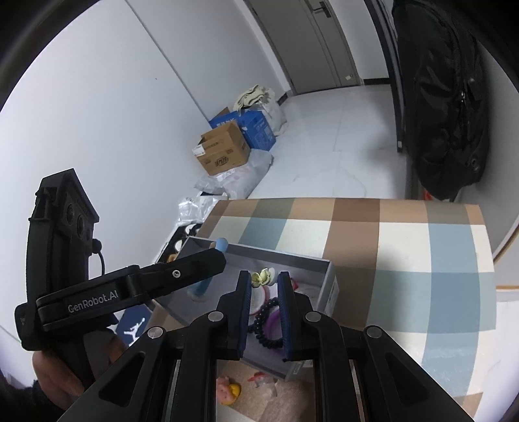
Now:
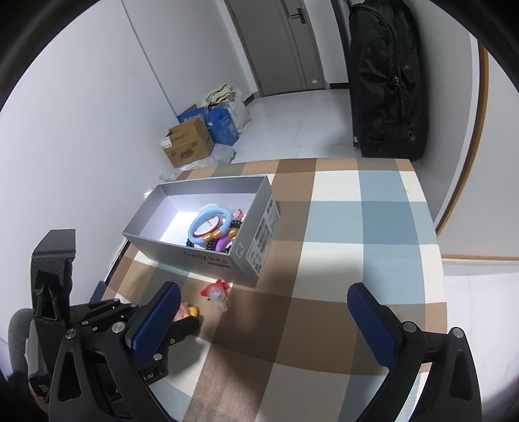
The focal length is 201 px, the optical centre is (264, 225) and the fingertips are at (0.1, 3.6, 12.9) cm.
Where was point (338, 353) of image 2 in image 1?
out of view
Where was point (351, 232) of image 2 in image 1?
[419, 316]
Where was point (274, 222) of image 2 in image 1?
[333, 303]
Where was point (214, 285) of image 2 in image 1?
[265, 376]
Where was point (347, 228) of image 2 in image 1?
[415, 311]
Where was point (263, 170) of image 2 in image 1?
[317, 213]
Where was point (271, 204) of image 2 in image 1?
[332, 288]
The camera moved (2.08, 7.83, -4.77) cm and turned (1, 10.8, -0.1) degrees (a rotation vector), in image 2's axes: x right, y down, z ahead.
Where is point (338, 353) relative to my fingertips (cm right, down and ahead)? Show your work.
In image 1: out of view, so can't triangulate
Depth by eye ≈ 12.8 cm
Right of the camera ≈ 5.9 cm
Down from the camera ≈ 10.1 cm
From the fingertips = (right, down, depth) - fingertips = (5.9, 10.1, 12.8) - (0.1, 3.6, 12.9) = (5.8, 6.5, -0.1) cm
Would closing now pinch that exact spot? no
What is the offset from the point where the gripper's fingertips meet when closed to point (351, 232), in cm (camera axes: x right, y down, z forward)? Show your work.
In image 1: (419, 316)
Lens distortion: too large to triangulate
Depth by eye ≈ 19.7 cm
Right of the camera ≈ 9.2 cm
Down from the camera ≈ 0.7 cm
From the fingertips = (right, down, depth) - fingertips = (9.2, 0.7, 19.7) - (0.1, 3.6, 12.9) = (9.1, -2.9, 6.8) cm
Would closing now pinch that exact spot? no
